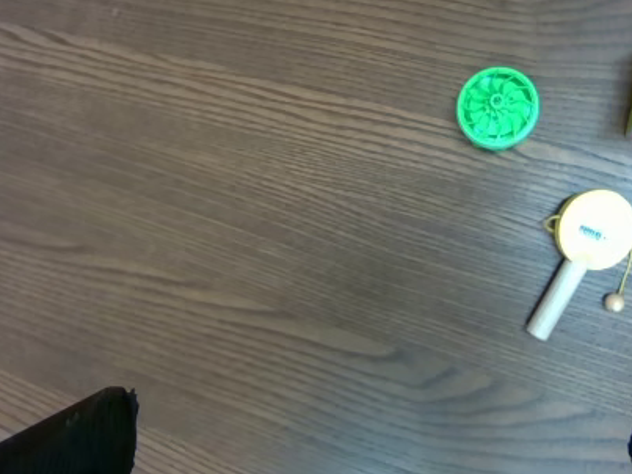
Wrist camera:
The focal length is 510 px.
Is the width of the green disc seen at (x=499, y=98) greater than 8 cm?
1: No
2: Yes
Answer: 1: No
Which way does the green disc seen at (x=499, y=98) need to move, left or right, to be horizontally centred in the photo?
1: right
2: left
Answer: 2: left
